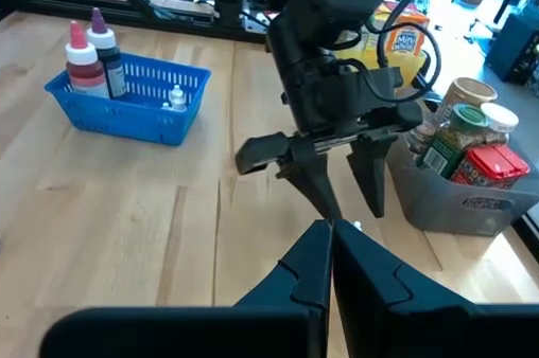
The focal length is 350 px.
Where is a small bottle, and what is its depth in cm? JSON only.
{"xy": [84, 65], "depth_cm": 35.8}
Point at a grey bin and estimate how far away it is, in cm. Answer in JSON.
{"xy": [447, 207], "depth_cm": 36.4}
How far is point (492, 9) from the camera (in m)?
3.858
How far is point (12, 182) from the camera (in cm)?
33.5
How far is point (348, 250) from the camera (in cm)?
8.3
